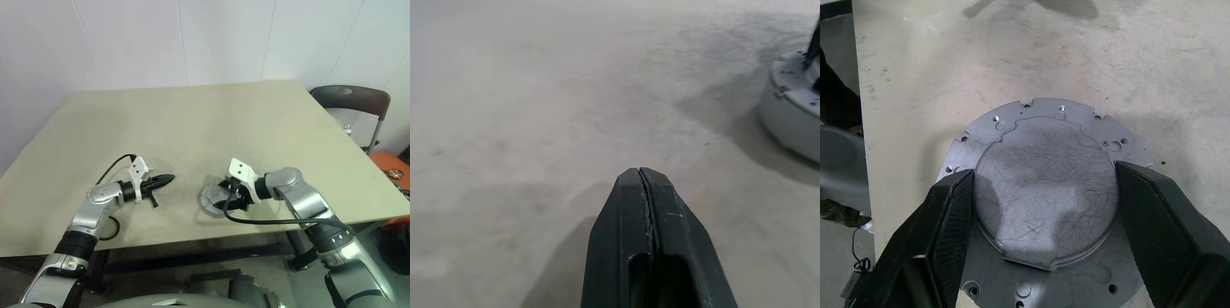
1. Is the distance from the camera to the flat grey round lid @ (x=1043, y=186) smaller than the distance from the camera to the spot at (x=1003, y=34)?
yep
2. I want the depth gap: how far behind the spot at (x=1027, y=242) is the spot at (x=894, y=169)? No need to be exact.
~55 mm
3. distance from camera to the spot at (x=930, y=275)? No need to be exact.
~59 mm
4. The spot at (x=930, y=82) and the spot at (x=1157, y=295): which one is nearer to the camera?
the spot at (x=1157, y=295)
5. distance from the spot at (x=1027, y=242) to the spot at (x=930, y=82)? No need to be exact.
~128 mm
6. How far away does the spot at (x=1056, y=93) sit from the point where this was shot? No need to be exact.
~154 mm
